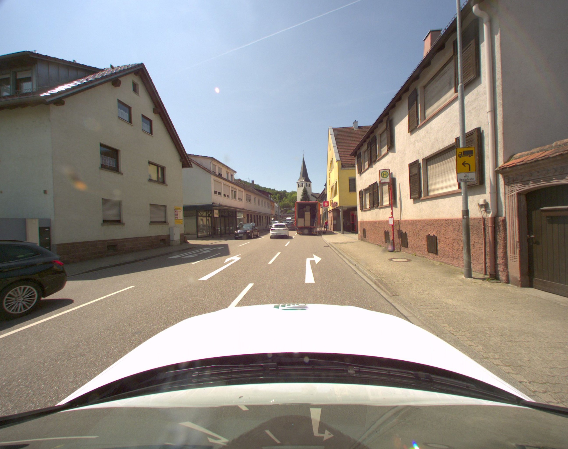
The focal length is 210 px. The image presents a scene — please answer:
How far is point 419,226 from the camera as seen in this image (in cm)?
787

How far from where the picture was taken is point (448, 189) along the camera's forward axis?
6.64m

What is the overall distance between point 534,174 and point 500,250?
5.48 feet

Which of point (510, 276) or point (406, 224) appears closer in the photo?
point (510, 276)

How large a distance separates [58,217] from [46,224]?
1.57ft

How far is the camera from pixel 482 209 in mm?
5250

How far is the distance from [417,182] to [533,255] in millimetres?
4180

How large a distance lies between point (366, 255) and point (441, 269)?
9.98 feet

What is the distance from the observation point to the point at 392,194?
32.3ft

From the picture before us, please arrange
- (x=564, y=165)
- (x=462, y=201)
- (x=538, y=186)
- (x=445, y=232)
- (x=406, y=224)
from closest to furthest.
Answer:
(x=564, y=165)
(x=538, y=186)
(x=462, y=201)
(x=445, y=232)
(x=406, y=224)

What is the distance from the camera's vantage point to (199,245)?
17125 mm

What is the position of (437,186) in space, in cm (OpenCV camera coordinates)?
(502, -121, 714)

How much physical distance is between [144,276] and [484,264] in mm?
9539

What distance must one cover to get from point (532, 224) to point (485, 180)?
1.34 meters

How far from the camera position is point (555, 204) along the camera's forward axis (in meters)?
3.94

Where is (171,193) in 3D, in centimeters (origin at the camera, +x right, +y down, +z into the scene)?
(-916, -233, 1665)

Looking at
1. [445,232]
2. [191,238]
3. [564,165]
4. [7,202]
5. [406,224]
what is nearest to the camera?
[564,165]

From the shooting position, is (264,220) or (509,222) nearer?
(509,222)

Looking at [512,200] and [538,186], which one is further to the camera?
[512,200]

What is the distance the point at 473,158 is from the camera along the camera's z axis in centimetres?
503

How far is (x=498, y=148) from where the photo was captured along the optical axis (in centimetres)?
474

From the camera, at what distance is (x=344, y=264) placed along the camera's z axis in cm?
773

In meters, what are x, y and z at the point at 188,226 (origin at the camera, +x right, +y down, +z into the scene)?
(-11.01, 0.35, 23.47)
